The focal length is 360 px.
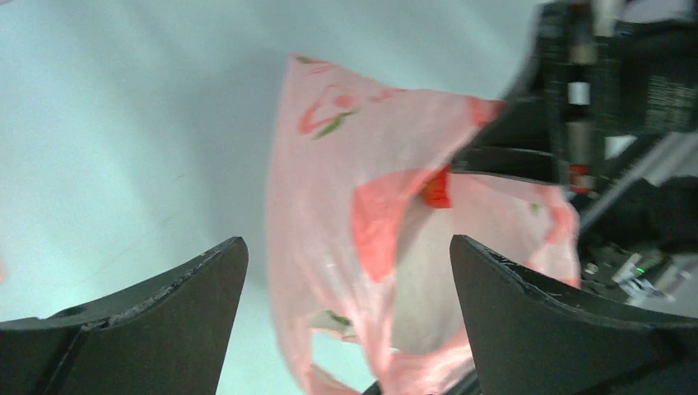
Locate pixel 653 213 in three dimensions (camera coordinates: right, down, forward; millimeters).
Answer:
(369, 19, 428)

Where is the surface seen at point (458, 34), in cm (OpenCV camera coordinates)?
(17.6, -27.0, 58.3)

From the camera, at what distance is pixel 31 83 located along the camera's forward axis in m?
0.46

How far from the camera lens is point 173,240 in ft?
1.42

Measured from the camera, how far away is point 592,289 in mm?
481

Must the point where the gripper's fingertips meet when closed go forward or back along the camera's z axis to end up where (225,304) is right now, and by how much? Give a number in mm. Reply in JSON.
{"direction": "back", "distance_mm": 27}

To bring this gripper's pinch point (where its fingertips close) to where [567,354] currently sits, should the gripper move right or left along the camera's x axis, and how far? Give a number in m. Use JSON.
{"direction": "right", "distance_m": 0.044}

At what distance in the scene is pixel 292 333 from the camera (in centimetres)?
27.8

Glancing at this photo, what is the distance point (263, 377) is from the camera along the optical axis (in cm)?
40.6

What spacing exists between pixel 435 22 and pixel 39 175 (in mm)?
606

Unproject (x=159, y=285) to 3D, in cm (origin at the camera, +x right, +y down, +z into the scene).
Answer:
(-5.0, 2.3, 9.2)

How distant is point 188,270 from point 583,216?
1.889ft

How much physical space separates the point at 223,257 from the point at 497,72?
1.901ft

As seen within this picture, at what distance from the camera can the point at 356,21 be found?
0.56 m

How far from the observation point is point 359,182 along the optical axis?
0.776 ft

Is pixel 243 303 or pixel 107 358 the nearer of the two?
pixel 107 358

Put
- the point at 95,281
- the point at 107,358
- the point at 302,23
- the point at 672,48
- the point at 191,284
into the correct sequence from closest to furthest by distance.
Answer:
1. the point at 107,358
2. the point at 191,284
3. the point at 672,48
4. the point at 95,281
5. the point at 302,23

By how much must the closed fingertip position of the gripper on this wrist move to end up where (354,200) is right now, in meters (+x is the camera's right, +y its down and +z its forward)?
(0.003, -0.017, 0.085)

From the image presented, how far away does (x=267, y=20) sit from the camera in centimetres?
54.0

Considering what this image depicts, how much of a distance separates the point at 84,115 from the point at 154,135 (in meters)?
0.09

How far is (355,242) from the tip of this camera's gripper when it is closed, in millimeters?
78

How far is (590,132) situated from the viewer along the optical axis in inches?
7.53

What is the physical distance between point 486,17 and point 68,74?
642 millimetres

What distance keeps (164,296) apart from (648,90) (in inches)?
8.96

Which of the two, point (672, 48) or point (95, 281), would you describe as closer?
point (672, 48)

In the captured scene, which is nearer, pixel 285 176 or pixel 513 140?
pixel 513 140

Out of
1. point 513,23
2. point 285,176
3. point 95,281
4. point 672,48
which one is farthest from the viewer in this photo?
point 513,23
